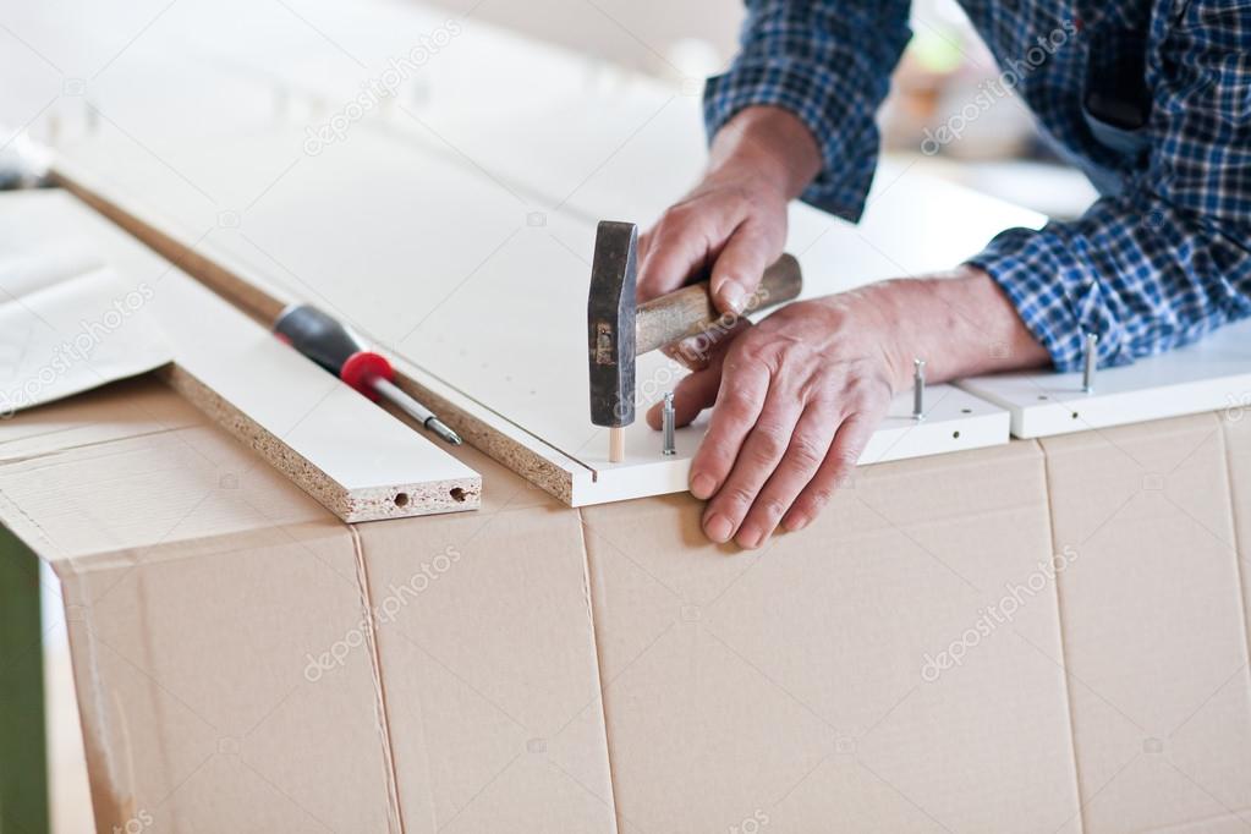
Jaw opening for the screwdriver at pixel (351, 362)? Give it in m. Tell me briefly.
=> I'd say 0.03 m.
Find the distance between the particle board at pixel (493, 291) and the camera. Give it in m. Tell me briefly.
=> I'd say 1.71 m.
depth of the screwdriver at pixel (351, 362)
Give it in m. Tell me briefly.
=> Estimated at 1.53 m.
